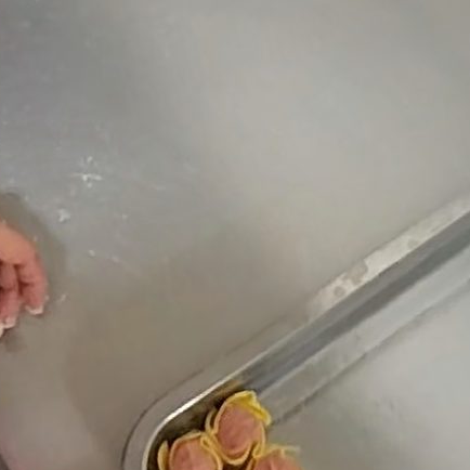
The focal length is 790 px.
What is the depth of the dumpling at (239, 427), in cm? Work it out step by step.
Opposite edges: (216, 446), (267, 410)
Real size ≈ 3.6 cm
Size in the image = √((267 - 216)² + (446 - 410)²) = 62 px
Distance = focal length · real size / size in the image = 790 · 3.6 / 62 = 45.9 cm
